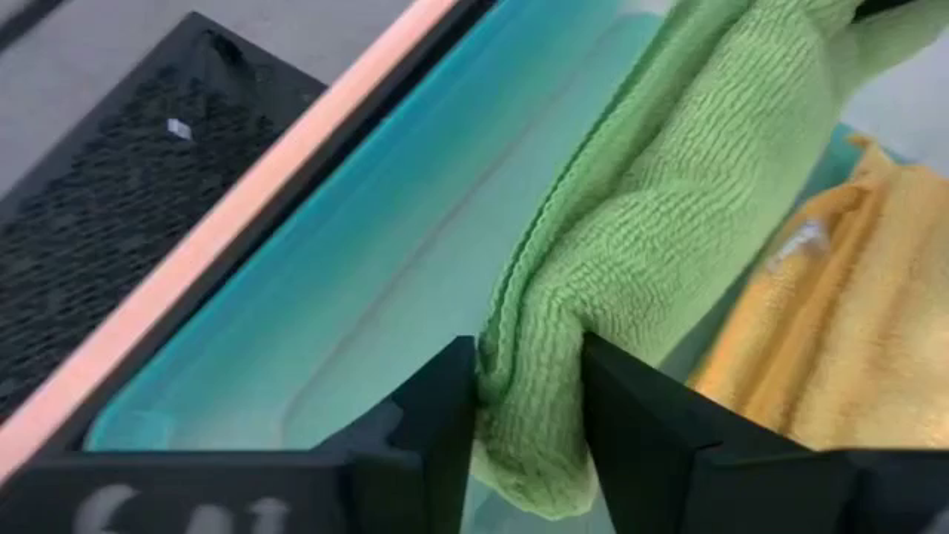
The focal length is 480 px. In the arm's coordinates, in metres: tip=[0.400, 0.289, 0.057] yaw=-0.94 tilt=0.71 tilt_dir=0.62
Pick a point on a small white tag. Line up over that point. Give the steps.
Small white tag: pixel (180, 128)
Going straight down, the gripper lands at: (523, 355)
Gap right in the picture ≈ -0.275 m
Gap up in the picture ≈ 0.248 m
Picture right, in the arm's axes = (cos(yaw), sin(yaw)) = (cos(-0.94), sin(-0.94)) = (0.590, -0.808)
Picture up, in the arm's axes = (-sin(yaw), cos(yaw)) = (0.808, 0.590)
Move = gap right * picture right + gap up * picture up = -0.275 * (0.590, -0.808) + 0.248 * (0.808, 0.590) = (0.038, 0.369) m
New position = tip + move = (0.400, 0.289) + (0.038, 0.369) = (0.438, 0.658) m
Length of the move = sqrt(0.038^2 + 0.369^2) = 0.371 m
Already lined up (within 0.02 m)? 0.371 >= 0.02, so no
